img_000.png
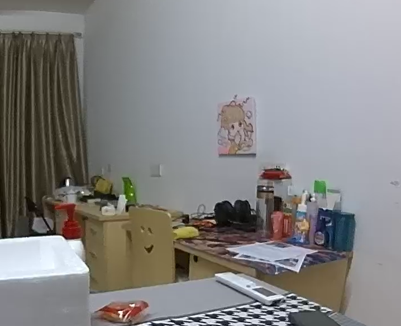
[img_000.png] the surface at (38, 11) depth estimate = 12.3 ft
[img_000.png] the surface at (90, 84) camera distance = 12.6 ft
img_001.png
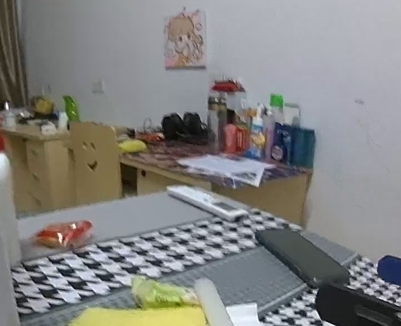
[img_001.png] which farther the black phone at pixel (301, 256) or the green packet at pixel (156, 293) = The black phone
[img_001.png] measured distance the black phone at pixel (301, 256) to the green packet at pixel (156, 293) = 0.8 ft
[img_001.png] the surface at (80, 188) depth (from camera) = 4.6 ft
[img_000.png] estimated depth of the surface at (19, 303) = 0.7 ft
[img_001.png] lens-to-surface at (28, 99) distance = 11.5 ft
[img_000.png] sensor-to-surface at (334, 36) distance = 4.5 ft
